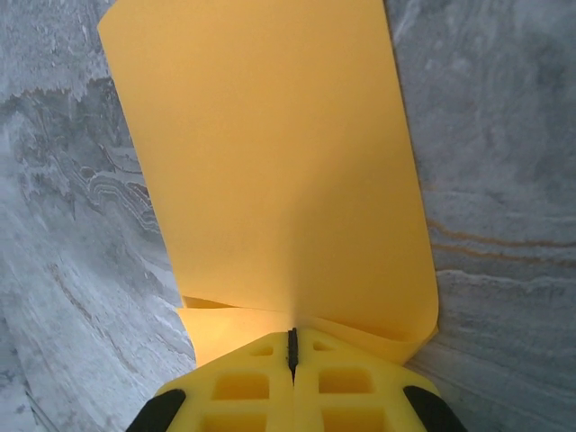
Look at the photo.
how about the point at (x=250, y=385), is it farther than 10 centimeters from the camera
no

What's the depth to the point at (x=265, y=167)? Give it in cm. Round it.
9 centimeters

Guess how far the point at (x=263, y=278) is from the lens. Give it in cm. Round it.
10 centimeters

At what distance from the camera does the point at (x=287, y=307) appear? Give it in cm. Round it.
9 centimeters

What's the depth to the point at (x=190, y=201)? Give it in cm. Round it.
11 centimeters

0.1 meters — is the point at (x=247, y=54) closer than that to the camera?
yes

